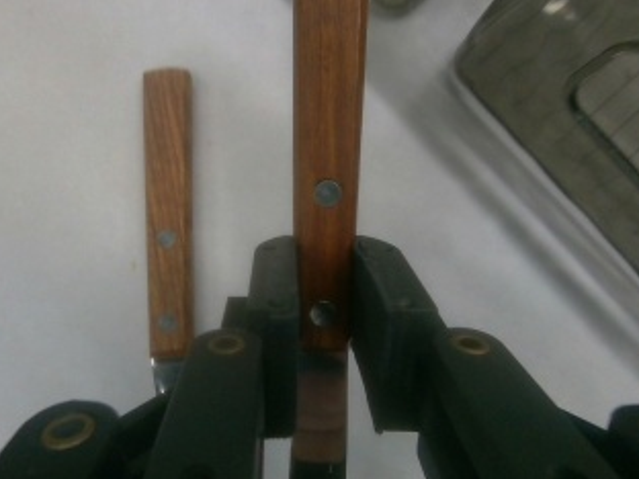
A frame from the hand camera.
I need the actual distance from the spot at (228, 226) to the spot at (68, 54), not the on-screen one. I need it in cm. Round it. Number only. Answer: 9
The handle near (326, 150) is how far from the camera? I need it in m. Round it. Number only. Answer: 0.08
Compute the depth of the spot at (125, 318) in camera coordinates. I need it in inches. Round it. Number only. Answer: 6
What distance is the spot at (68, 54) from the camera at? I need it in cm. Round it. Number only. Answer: 16
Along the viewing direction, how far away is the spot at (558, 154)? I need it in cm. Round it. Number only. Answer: 16
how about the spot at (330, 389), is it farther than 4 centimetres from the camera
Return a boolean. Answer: true
